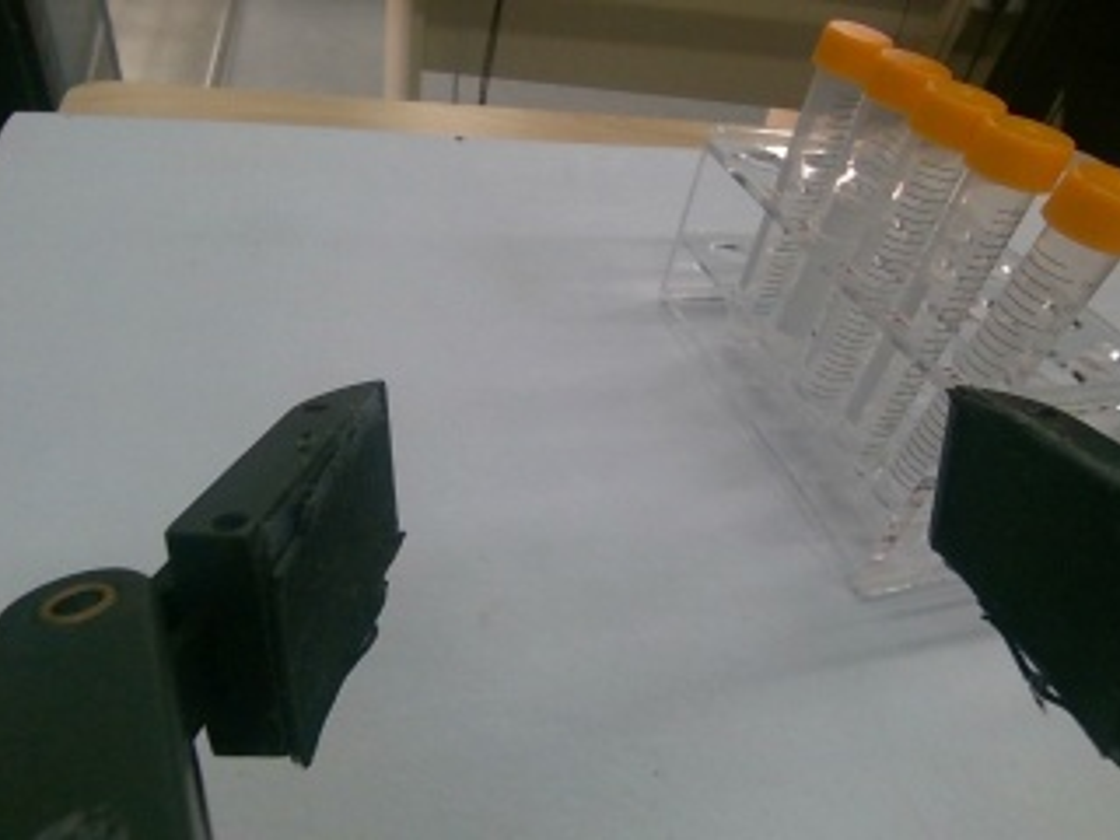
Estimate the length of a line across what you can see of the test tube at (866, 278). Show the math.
Real span: about 9.2 cm
Opposite edges: (802, 395), (971, 89)
Apparent span = sqrt((971 - 802)^2 + (395 - 89)^2) = 350 px
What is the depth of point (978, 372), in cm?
18.3
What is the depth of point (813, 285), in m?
0.236
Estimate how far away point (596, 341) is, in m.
0.290
